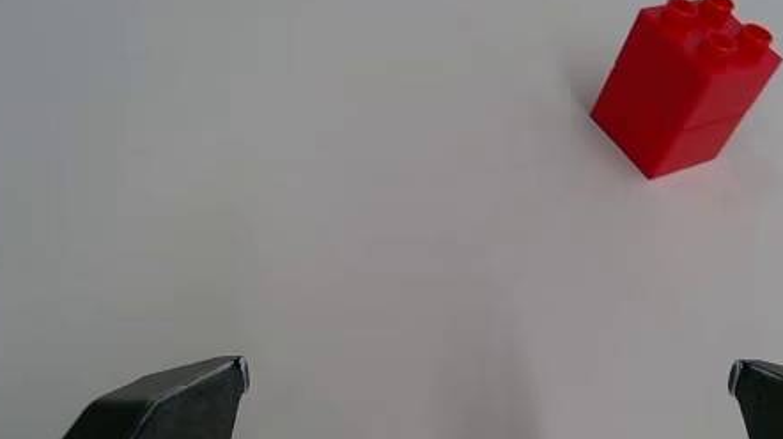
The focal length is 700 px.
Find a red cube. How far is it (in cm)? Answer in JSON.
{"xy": [695, 64], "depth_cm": 18.6}
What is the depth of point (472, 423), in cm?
14.9
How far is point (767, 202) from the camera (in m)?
0.214
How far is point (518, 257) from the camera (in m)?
0.180
